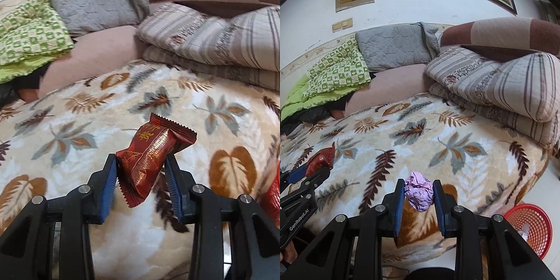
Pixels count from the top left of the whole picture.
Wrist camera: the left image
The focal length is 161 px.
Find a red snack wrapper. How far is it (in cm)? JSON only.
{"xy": [152, 159], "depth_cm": 10.1}
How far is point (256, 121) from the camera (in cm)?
31.6
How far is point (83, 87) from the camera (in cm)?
59.3
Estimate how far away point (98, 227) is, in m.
0.170
